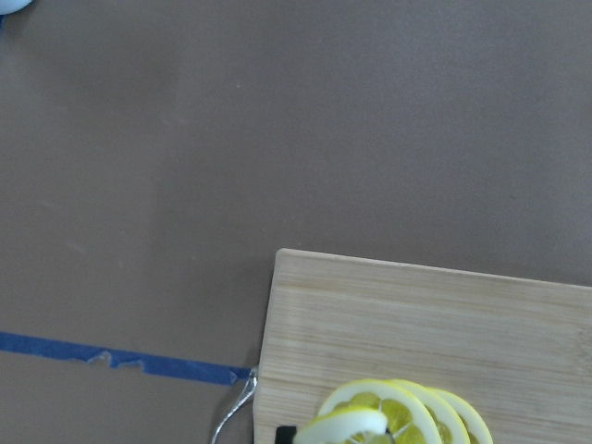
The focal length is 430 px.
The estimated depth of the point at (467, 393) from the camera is 20.7 cm.
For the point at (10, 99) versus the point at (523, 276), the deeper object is the point at (10, 99).
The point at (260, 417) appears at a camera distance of 21.1 cm.
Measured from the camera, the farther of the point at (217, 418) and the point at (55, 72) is the point at (55, 72).
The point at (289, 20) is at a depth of 27.4 cm.
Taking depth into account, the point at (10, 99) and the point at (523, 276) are 33.1 cm apart.
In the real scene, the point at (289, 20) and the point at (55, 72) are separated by 15.6 cm, point to point.
